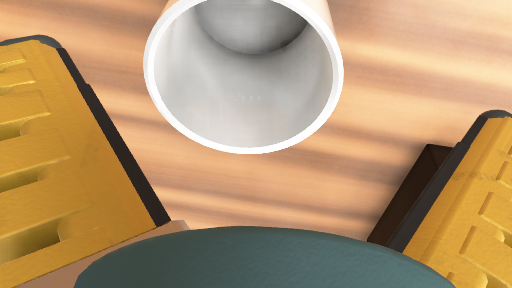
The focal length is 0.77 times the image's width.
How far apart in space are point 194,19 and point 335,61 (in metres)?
0.105

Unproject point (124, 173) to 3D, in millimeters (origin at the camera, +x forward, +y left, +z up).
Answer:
(74, 25, -6)

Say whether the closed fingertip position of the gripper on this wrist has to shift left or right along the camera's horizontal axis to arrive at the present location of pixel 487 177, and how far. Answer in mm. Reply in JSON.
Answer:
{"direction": "right", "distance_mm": 46}

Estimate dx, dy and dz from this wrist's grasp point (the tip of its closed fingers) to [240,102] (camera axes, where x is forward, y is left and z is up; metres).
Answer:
(0.090, 0.013, 0.014)

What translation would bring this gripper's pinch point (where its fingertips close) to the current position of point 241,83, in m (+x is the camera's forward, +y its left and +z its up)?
(0.102, 0.013, 0.025)

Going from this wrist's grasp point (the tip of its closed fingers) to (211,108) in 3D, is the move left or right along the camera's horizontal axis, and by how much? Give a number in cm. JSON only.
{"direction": "left", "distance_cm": 2.7}

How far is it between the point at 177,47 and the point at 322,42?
70mm

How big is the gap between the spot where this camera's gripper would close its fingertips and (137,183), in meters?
0.054

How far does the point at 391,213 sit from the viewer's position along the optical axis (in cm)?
33.3

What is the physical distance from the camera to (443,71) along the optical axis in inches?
9.90

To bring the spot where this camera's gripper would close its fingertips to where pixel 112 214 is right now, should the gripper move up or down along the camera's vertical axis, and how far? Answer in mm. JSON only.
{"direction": "down", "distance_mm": 20}

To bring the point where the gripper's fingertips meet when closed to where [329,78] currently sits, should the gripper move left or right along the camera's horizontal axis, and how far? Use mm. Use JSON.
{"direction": "right", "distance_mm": 26}

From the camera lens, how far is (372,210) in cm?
35.0

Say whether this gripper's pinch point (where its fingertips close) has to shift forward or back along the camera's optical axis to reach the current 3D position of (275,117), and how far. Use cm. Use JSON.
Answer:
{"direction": "forward", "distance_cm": 7.7}

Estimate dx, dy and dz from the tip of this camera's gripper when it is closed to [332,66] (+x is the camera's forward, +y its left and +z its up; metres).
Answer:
(0.034, -0.025, 0.022)

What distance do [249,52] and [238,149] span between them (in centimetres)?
8.3

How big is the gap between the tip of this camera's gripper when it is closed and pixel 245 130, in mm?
75

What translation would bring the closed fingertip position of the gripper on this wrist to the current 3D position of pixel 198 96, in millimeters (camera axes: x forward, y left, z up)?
(78, 33, 15)

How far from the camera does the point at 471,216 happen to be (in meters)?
0.078

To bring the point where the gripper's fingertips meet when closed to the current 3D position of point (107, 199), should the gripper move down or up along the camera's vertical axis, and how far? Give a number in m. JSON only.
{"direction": "down", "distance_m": 0.018}
